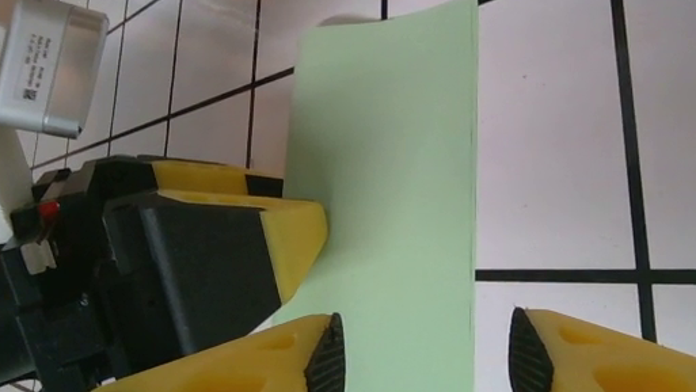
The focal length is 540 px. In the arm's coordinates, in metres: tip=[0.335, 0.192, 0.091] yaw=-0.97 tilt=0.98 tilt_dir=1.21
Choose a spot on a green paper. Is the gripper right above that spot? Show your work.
Green paper: pixel (381, 147)
Where the gripper would land: (610, 320)
Offset right in the image ~ -0.087 m
Offset up in the image ~ 0.067 m
Image right, in the arm's axes = (cos(yaw), sin(yaw)) = (cos(-0.97), sin(-0.97)) = (0.565, -0.825)
Image up, in the arm's axes = (-sin(yaw), cos(yaw)) = (0.825, 0.565)
Move = offset right * image right + offset up * image up = -0.087 * (0.565, -0.825) + 0.067 * (0.825, 0.565) = (0.006, 0.110) m
Target = tip + move = (0.335, 0.192) + (0.006, 0.110) = (0.341, 0.302) m
Distance to move = sqrt(0.006**2 + 0.110**2) = 0.110 m
Lined up (within 0.02 m)? 0.110 >= 0.02, so no
